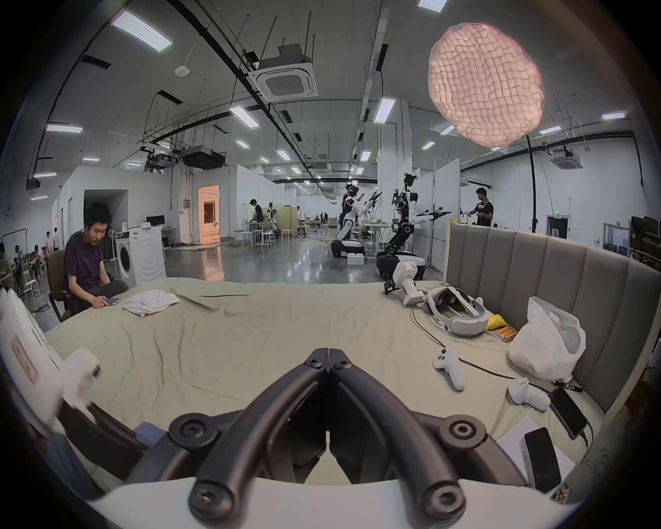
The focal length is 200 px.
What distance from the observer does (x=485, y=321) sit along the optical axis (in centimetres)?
49.2

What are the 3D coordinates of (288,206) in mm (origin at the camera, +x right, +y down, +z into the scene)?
(-1517, -2090, 6742)

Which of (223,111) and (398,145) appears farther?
(398,145)

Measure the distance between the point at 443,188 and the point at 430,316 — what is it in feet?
9.14

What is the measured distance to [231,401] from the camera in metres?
0.30

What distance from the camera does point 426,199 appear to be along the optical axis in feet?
11.11

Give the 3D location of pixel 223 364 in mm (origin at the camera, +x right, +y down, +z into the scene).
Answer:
(-271, 254, 407)

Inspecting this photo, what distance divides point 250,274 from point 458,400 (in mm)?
3060

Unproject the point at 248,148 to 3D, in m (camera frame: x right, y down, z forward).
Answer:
(-3.192, -4.520, 6.312)

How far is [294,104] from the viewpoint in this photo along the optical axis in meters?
4.97

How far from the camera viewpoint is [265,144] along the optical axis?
637.3cm

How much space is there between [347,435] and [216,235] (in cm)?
802.5

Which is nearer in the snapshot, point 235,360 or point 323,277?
point 235,360

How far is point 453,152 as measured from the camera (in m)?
5.69

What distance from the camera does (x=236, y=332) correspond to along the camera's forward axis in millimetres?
561

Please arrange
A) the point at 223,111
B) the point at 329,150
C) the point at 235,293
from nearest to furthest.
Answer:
the point at 235,293 < the point at 223,111 < the point at 329,150

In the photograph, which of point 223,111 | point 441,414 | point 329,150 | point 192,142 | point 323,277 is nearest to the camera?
point 441,414

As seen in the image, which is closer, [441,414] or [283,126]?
[441,414]

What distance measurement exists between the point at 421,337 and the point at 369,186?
275.13 inches

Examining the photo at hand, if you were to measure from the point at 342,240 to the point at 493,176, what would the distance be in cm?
673.6

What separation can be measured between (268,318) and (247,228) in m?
6.68

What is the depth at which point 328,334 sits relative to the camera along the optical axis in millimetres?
585

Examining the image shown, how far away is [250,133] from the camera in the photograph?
578.4 cm
